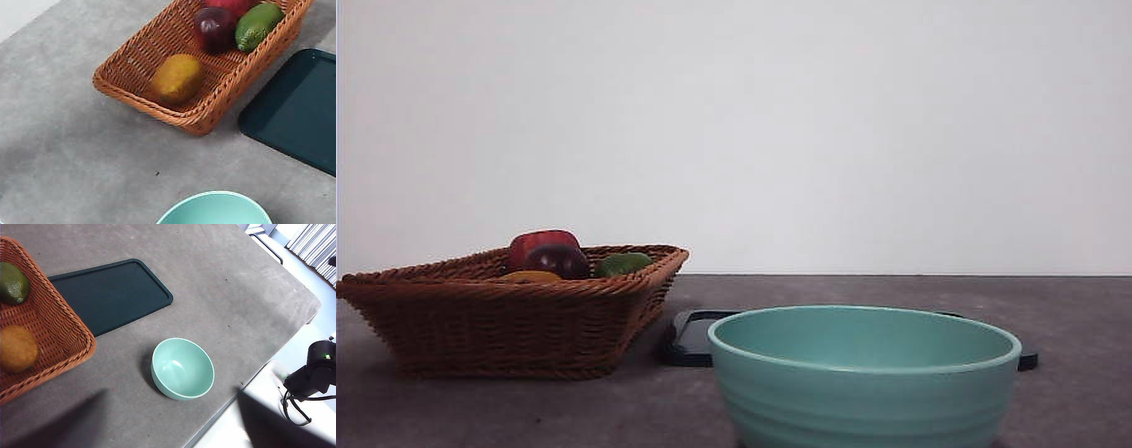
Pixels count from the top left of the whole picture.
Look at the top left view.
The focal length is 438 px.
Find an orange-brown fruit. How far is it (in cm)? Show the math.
Position in the image: (176, 78)
Edge pixels: (159, 67), (196, 91)
Apparent size = √((196 − 159)² + (91 − 67)²) = 44 px
Actual size ≈ 5.8 cm
Distance from the camera = focal length × actual size / apparent size = 438 × 5.8 / 44 = 57.7 cm
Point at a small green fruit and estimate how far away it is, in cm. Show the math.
Position in the image: (258, 24)
Edge pixels: (235, 46), (276, 4)
Apparent size = √((276 − 235)² + (46 − 4)²) = 59 px
Actual size ≈ 7.6 cm
Distance from the camera = focal length × actual size / apparent size = 438 × 7.6 / 59 = 56.4 cm
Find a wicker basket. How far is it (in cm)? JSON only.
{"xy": [135, 69], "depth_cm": 60.0}
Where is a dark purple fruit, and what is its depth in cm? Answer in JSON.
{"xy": [215, 26], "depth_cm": 57.8}
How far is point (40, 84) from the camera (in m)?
0.69
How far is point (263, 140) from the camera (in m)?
0.51
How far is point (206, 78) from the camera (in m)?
0.59
